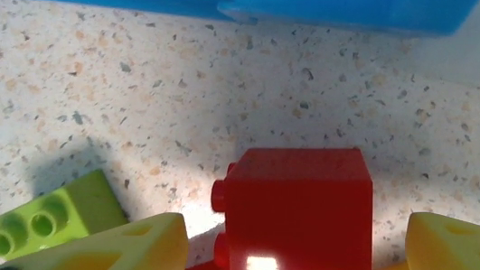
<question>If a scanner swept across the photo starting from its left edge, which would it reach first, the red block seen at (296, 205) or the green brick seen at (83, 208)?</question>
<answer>the green brick</answer>
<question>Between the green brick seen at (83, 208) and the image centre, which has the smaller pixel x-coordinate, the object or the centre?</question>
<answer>the object</answer>
